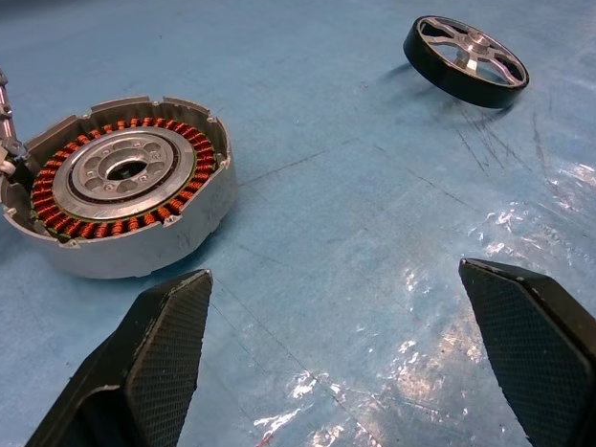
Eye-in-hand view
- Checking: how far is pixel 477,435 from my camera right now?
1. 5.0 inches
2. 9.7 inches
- 1
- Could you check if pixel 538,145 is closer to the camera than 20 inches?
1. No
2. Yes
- 2
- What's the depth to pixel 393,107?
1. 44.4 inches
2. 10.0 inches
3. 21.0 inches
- 2
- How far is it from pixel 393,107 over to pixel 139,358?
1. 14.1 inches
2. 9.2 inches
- 2
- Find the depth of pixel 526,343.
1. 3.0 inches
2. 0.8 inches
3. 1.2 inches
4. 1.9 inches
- 1
